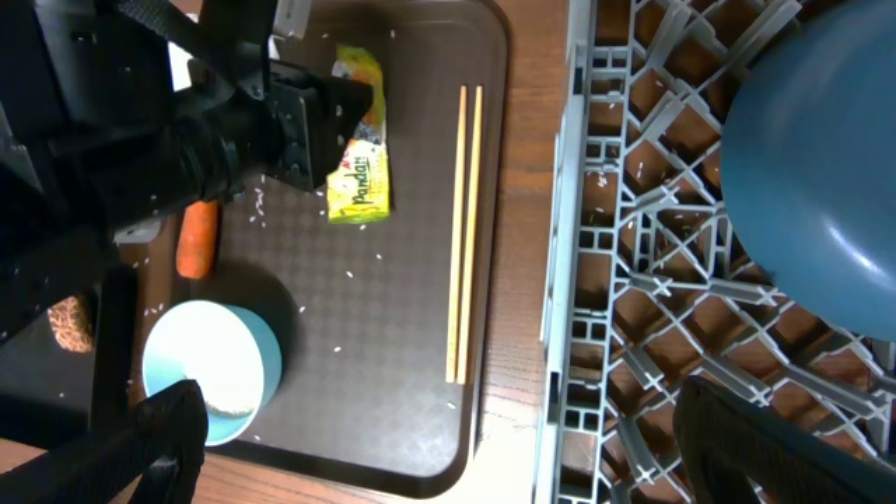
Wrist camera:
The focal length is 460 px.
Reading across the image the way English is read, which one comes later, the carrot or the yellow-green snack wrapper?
The yellow-green snack wrapper
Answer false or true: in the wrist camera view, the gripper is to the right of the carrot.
True
